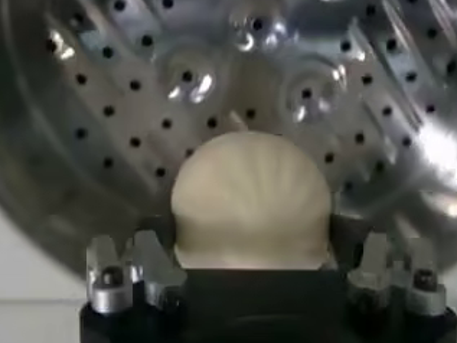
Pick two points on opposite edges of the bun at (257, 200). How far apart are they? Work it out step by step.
Real size ~ 7.8 cm
Edges: (170, 200), (330, 200)
Size in pixels = 330 - 170 = 160 px
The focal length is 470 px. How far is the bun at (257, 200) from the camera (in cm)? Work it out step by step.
Distance = focal length * real size / size in pixels = 470 * 7.8 / 160 = 22.9 cm
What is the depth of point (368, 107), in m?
0.29
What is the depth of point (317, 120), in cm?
28.9
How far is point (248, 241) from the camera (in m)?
0.21
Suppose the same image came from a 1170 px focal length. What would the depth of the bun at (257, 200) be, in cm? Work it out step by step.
Distance = focal length * real size / size in pixels = 1170 * 7.8 / 160 = 57.0 cm
